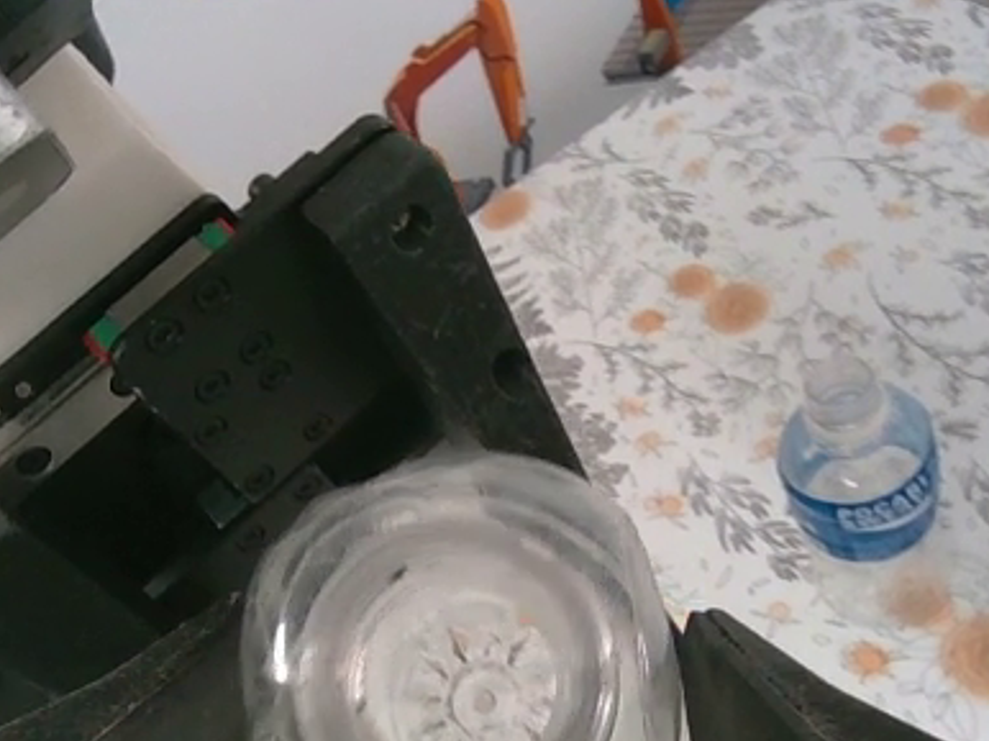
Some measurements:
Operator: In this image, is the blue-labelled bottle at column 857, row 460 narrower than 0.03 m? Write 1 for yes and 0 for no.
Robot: 0
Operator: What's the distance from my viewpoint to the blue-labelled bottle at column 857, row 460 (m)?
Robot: About 0.389 m.
